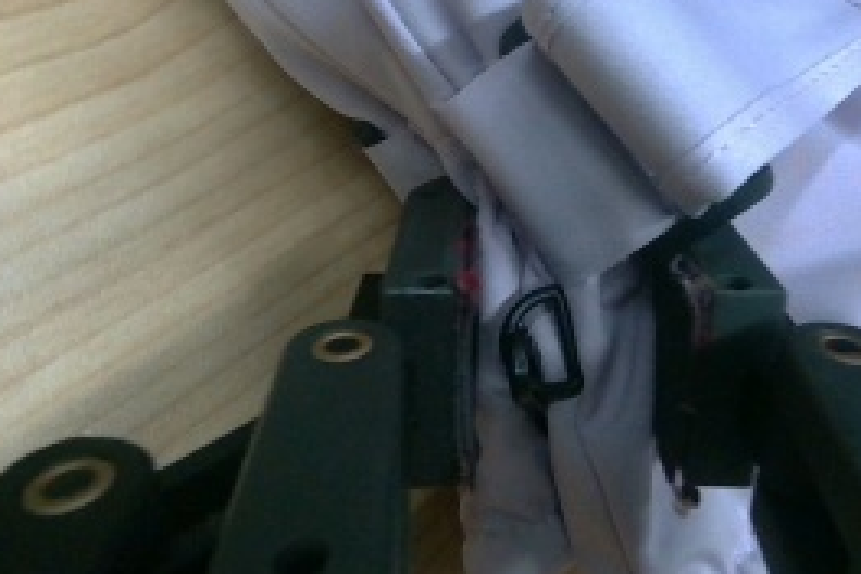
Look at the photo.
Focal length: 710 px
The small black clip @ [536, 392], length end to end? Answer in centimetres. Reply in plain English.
About 1.4cm.
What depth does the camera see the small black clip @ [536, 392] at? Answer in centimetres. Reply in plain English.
Roughly 8.9cm from the viewpoint.
